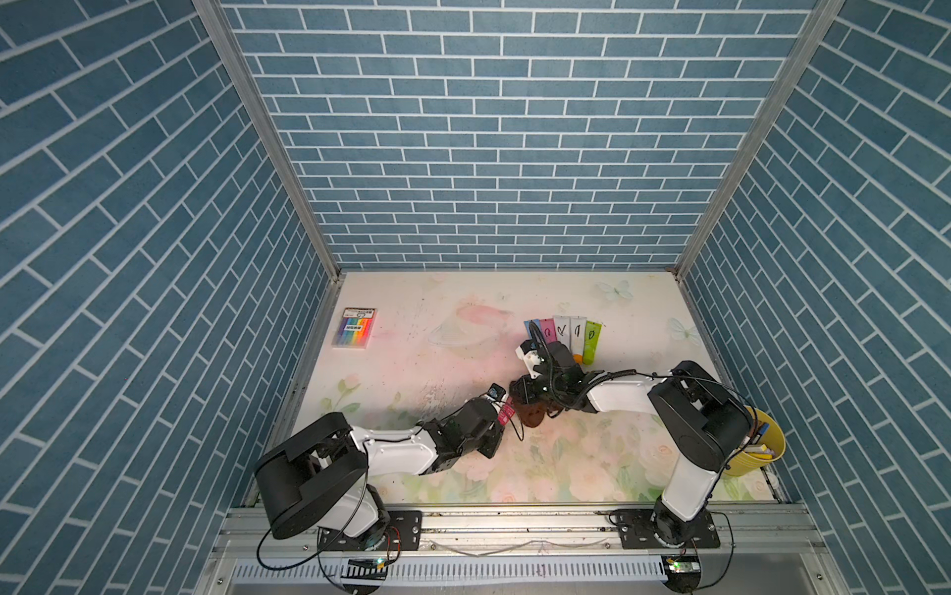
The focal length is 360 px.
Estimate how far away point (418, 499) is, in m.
0.792
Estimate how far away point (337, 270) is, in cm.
124.9
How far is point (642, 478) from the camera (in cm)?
82.6
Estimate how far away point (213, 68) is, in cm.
74.1
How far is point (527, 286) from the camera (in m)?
1.201
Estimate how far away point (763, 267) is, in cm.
90.4
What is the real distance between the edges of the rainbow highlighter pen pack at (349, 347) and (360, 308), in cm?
12.7
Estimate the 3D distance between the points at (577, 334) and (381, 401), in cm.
56.6
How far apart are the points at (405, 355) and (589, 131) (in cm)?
76.5
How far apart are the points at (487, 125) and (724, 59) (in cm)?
53.6
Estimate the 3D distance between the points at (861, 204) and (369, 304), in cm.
116.9
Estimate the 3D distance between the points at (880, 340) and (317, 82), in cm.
121.6
